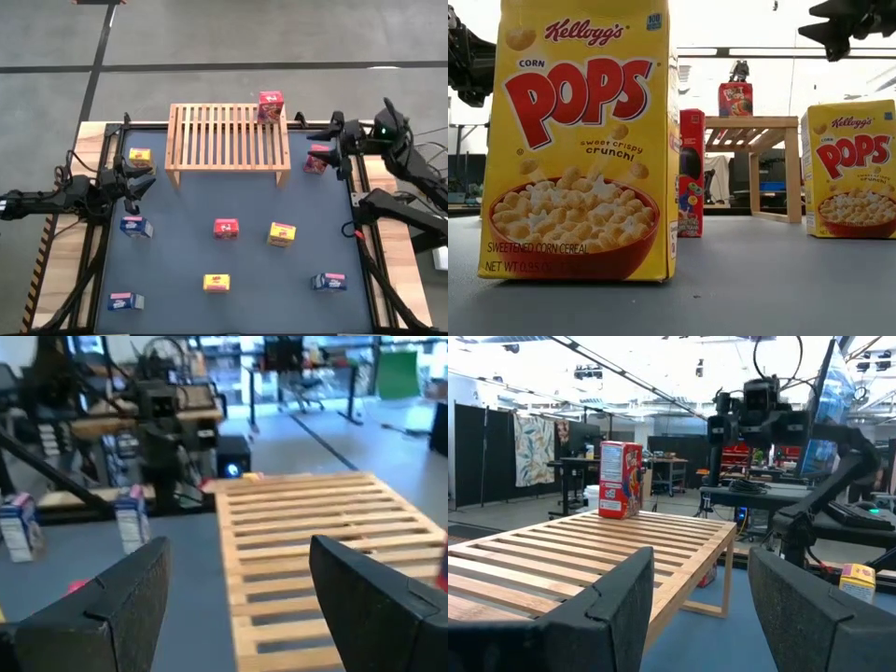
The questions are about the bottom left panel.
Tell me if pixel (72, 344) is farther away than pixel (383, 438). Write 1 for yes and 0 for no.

0

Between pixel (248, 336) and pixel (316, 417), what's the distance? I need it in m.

about 1.41 m

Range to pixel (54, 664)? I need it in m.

about 0.04 m

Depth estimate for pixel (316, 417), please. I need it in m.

about 4.36 m

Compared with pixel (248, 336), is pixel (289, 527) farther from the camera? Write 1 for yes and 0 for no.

0

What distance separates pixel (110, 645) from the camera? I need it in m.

about 0.06 m

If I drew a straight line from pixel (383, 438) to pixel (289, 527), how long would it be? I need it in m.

about 3.59 m

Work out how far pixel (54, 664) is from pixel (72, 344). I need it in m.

about 2.20 m

